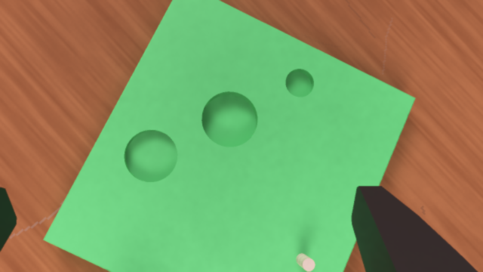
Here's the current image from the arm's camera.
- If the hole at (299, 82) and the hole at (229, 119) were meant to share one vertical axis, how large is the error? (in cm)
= 3.0
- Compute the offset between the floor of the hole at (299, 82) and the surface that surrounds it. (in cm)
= 0.4
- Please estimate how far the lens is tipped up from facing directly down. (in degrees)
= 9
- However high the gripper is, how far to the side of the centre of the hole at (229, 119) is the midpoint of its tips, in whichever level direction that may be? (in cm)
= 3.3
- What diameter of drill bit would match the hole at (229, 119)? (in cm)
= 2.1
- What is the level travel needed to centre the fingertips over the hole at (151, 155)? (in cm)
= 2.0
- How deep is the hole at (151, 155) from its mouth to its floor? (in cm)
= 0.3
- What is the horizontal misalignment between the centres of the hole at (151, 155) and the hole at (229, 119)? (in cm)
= 3.1
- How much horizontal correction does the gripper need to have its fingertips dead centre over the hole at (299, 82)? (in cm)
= 6.0
